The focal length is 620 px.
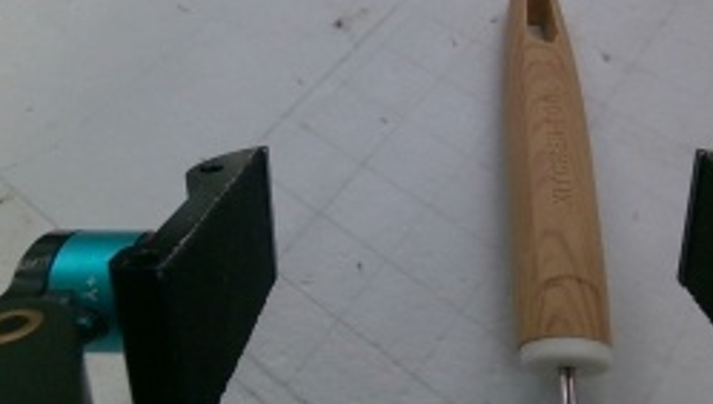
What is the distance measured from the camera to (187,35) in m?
0.212

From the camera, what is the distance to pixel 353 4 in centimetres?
21.3

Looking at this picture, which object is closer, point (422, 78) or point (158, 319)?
point (158, 319)

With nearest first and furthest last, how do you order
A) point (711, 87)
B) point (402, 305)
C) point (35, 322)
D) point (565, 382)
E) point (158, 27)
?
point (35, 322)
point (565, 382)
point (402, 305)
point (711, 87)
point (158, 27)

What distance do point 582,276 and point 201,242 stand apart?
91 millimetres

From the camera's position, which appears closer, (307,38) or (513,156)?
(513,156)

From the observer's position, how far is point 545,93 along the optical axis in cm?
16.6

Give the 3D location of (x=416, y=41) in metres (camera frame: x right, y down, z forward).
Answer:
(0.020, -0.053, 0.202)

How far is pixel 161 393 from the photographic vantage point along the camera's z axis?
73 millimetres

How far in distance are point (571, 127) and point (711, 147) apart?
0.048 metres

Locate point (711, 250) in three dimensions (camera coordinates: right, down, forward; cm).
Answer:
(5.5, 0.8, 9.1)

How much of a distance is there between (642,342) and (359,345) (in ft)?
0.226

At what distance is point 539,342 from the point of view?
0.131 m

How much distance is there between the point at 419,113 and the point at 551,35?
0.048 m

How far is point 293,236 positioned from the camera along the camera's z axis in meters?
0.171

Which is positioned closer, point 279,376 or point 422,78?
point 279,376

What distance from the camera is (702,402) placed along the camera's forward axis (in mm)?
139

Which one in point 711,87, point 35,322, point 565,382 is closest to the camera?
point 35,322

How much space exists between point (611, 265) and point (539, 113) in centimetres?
4.4

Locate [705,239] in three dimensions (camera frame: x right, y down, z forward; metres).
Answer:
(0.054, 0.006, 0.092)

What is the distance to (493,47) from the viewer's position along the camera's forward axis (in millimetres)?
197

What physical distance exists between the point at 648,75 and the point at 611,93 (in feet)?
0.048

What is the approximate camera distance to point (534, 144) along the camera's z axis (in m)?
0.158
